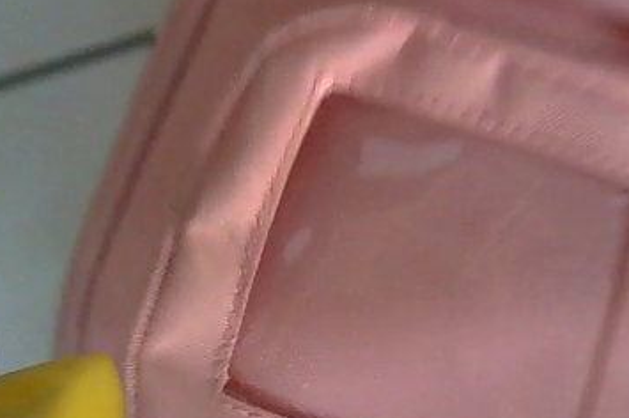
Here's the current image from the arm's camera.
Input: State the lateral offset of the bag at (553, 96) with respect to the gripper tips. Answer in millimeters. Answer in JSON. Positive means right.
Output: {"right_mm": 31}
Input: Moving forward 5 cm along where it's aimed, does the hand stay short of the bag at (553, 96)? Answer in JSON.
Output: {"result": true}
